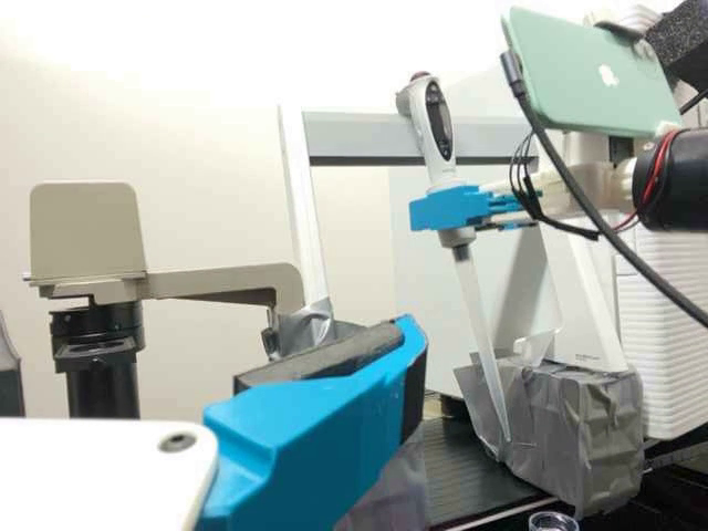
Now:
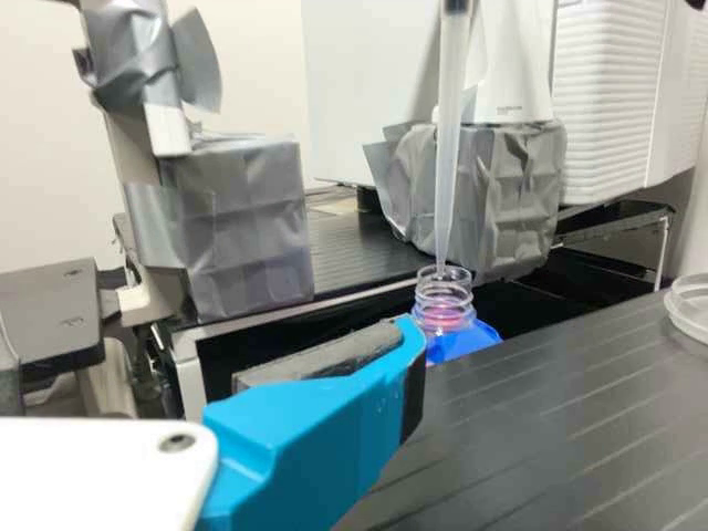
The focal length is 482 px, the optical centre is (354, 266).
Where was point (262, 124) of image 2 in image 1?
[345, 320]
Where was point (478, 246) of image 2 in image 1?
[574, 481]
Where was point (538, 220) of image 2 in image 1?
[626, 455]
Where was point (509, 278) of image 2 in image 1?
[606, 510]
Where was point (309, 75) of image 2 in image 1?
[398, 297]
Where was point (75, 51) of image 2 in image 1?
[263, 333]
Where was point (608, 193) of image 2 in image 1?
[687, 427]
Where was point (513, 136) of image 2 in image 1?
[595, 385]
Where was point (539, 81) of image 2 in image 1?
[610, 338]
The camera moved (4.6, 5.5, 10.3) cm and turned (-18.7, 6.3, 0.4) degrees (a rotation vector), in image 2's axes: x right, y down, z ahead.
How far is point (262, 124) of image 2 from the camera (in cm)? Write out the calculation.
Match in image 1: (345, 320)
Lens distortion: small
With the camera's turn undone = (345, 320) rotated by (18.7, -6.3, -0.4) degrees = (290, 161)
Disparity in y = 161 - 124 = 37 px
Pixels from centre = 161 - 266 = -105 px
Depth = (focal length * move down - pixels from centre * move ahead) / disparity = (482 * 5.5 - (-105) * 10.3) / 37 = (2651 - (-1081.5)) / 37 = 3732.5 / 37 = 100.9 cm
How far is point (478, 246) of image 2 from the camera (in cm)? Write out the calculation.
Match in image 1: (574, 481)
Lens distortion: small
With the camera's turn undone = (574, 481) rotated by (18.7, -6.3, -0.4) degrees = (499, 305)
Disparity in y = 305 - 246 = 59 px
Pixels from centre = 305 - 266 = 39 px
Depth = (focal length * move down - pixels from centre * move ahead) / disparity = (482 * 5.5 - 39 * 10.3) / 59 = (2651 - 401.7) / 59 = 2249.3 / 59 = 38.1 cm
